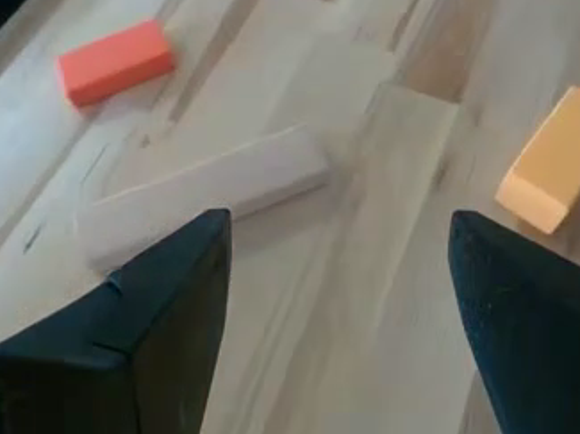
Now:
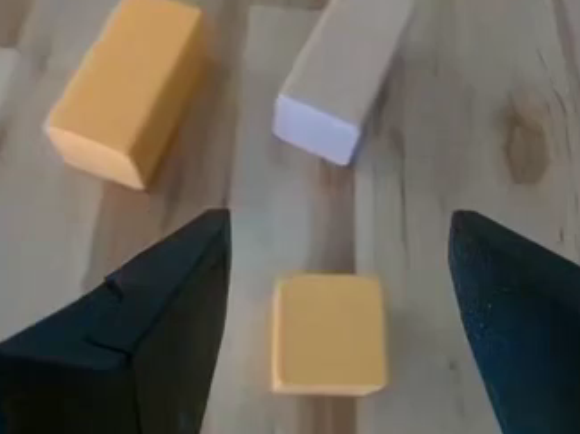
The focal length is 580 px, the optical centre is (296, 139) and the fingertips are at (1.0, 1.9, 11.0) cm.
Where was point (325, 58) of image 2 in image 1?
out of view
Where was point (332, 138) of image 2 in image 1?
out of view
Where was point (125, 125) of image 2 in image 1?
[569, 188]
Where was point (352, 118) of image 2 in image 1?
out of view
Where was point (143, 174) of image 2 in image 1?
[559, 223]
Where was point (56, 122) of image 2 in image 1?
[517, 172]
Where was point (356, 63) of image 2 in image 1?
out of view
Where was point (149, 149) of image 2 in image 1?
[572, 207]
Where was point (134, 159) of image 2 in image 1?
[568, 213]
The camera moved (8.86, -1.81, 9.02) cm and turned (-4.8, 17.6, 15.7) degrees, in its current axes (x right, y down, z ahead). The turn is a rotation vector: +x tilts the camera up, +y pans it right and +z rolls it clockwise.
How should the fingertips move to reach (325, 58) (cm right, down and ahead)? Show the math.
In image 1: out of view, so can't triangulate
Depth by eye ≈ 19.7 cm
Right of the camera = (x - centre x) * depth / focal length = (325 - 296) * 19.7 / 580 = 1.0 cm
Down from the camera = (y - centre y) * depth / focal length = (58 - 139) * 19.7 / 580 = -2.8 cm
From the fingertips = (right, down, depth) - fingertips = (1.0, -2.8, 19.7) - (1.0, 1.9, 11.0) = (0.0, -4.7, 8.7) cm
Would the fingertips close on that exact spot? no
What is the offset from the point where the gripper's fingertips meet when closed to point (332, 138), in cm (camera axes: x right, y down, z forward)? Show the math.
In image 1: out of view, so can't triangulate
Depth by eye ≈ 19.7 cm
Right of the camera = (x - centre x) * depth / focal length = (332 - 296) * 19.7 / 580 = 1.2 cm
Down from the camera = (y - centre y) * depth / focal length = (138 - 139) * 19.7 / 580 = 0.0 cm
From the fingertips = (right, down, depth) - fingertips = (1.2, 0.0, 19.7) - (1.0, 1.9, 11.0) = (0.2, -1.9, 8.7) cm
Would the fingertips close on that exact spot? no
